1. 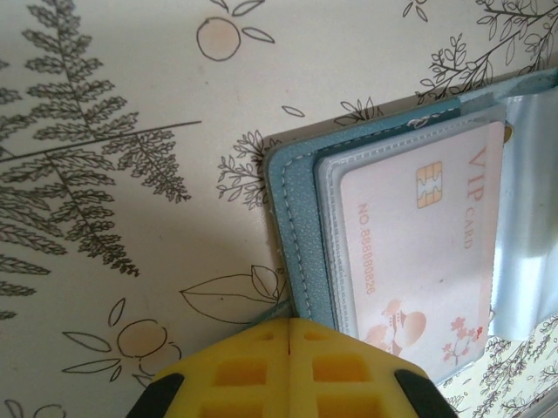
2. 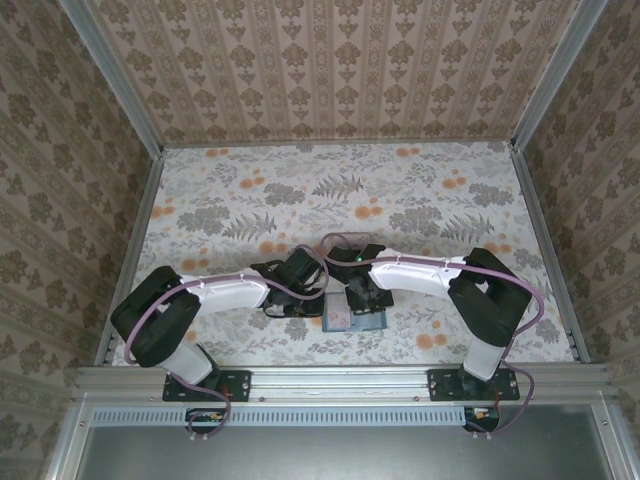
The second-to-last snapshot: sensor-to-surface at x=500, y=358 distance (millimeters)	157
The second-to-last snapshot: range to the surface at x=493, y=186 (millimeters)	100
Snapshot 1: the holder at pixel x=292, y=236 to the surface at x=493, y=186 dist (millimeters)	65
